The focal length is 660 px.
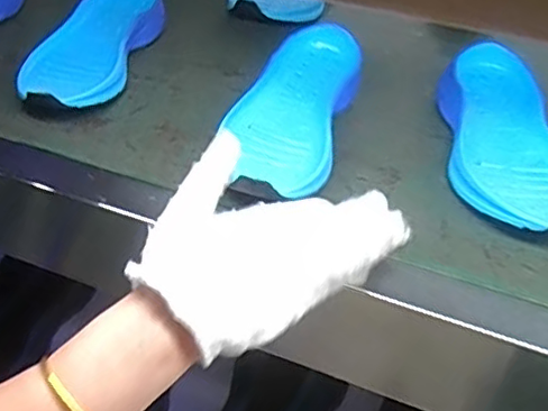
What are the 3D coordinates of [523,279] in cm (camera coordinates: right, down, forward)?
(16.3, 4.9, 46.3)

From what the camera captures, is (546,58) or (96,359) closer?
(96,359)

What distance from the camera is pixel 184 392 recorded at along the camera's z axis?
34.63 inches

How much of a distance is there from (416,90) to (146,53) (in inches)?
10.44

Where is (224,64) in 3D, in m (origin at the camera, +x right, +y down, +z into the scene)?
(-0.050, -0.139, 0.656)

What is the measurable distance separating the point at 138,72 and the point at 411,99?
25.9cm

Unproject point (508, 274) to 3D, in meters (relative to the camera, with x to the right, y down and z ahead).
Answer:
(0.154, 0.047, 0.465)

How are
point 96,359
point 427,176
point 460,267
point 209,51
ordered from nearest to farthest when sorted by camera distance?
point 96,359 → point 460,267 → point 427,176 → point 209,51

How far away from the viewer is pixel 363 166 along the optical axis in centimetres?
54.4

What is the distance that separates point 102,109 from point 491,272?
340 mm

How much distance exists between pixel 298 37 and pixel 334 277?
289 mm

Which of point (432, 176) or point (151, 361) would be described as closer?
point (151, 361)

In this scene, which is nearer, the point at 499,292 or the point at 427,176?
the point at 499,292

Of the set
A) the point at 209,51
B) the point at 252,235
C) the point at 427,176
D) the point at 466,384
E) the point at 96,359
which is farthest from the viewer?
the point at 466,384

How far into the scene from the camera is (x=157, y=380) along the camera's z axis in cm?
36.6

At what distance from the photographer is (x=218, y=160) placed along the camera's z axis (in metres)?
0.417

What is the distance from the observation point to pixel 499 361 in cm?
82.6

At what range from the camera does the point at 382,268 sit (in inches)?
18.06

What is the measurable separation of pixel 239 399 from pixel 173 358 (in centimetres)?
53.1

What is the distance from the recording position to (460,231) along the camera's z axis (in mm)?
494

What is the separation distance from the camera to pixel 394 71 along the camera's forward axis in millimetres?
684

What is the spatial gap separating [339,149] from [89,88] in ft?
0.718

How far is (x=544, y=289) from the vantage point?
457 millimetres
